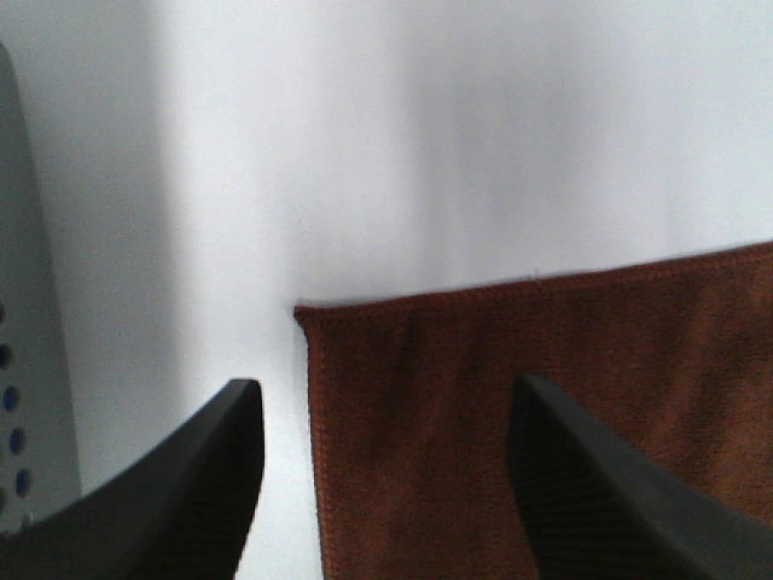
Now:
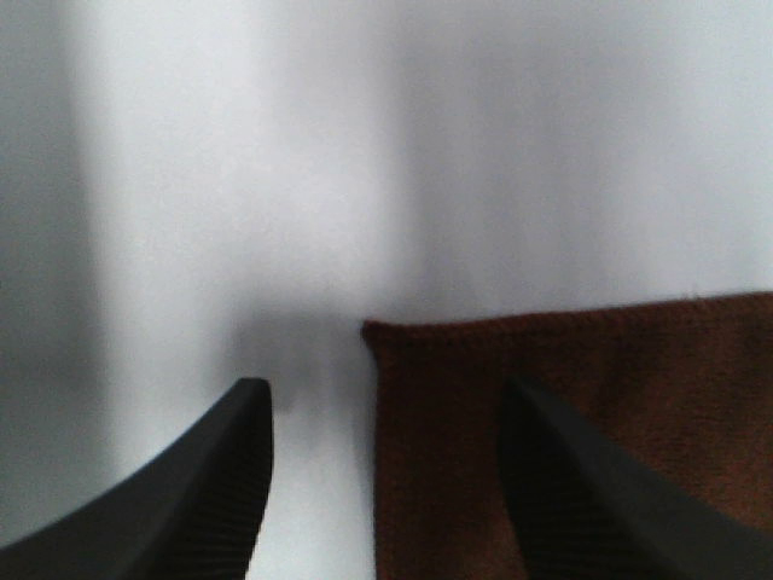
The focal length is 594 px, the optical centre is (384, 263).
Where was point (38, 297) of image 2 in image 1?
[123, 268]
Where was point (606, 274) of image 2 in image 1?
[554, 254]
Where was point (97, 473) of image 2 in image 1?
[164, 404]
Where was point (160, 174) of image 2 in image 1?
[218, 175]
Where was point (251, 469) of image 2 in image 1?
on the gripper
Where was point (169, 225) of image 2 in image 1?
[224, 214]
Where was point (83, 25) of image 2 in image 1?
[164, 64]
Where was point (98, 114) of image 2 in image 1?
[173, 130]
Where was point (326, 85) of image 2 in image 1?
[345, 110]
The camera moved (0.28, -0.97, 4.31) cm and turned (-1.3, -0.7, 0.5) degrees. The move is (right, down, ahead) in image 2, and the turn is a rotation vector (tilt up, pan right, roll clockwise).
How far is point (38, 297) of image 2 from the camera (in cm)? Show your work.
Match in image 1: (123, 268)
Lens distortion: small
Without the rotation = (123, 268) rotated by (1.3, 0.7, -0.5) degrees = (132, 257)
Parallax in x = 132 - 38 = 94 px
Pixels from centre = 132 - 384 = -252 px
Depth = (focal length * move right - pixels from centre * move ahead) / parallax = (594 * 0.28 - (-252) * 4.31) / 94 = (166.32 - (-1086.12)) / 94 = 1252.44 / 94 = 13.3 cm
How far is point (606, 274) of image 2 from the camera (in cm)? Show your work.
Match in image 1: (554, 254)
Lens distortion: small
Without the rotation = (554, 254) rotated by (1.3, 0.7, -0.5) degrees = (562, 239)
Parallax in x = 562 - 606 = -44 px
Pixels from centre = 562 - 384 = 178 px
Depth = (focal length * move right - pixels from centre * move ahead) / parallax = (594 * 0.28 - 178 * 4.31) / (-44) = (166.32 - 767.18) / (-44) = -600.86 / (-44) = 13.7 cm
